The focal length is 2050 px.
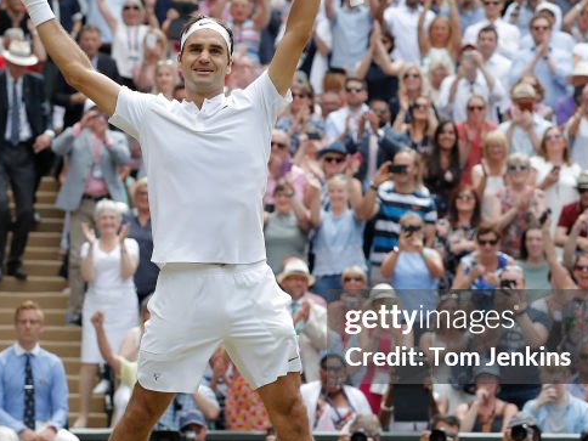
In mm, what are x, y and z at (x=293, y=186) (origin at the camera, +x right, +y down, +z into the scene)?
(-5, -291, 17561)

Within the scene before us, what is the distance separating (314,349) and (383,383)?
2.29 feet

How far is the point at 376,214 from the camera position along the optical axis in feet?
57.4

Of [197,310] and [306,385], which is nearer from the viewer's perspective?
[197,310]

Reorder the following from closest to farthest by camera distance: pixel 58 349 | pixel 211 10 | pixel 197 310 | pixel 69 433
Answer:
pixel 197 310 → pixel 69 433 → pixel 58 349 → pixel 211 10

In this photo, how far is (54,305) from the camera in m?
18.4

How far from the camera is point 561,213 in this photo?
17.8 m

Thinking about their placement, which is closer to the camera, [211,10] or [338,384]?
[338,384]

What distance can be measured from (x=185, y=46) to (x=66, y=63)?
481mm

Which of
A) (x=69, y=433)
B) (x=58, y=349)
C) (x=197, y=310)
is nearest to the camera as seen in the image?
(x=197, y=310)

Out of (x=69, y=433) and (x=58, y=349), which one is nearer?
(x=69, y=433)

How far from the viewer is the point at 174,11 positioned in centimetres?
2108

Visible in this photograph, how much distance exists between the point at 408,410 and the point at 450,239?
2622 mm

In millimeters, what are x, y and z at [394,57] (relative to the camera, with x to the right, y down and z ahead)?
(1010, -1642, 20734)

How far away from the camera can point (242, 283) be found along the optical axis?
7.94 m

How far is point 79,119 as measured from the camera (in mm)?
19327

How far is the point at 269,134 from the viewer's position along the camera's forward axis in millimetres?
8180

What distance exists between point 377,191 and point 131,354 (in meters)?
2.76

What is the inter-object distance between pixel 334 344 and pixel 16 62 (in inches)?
191

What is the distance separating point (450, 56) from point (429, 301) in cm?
521

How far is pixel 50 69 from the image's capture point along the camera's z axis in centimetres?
1996

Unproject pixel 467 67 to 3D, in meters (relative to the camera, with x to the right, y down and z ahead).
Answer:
(1.64, -1.45, 19.53)

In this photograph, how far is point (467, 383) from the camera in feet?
49.0
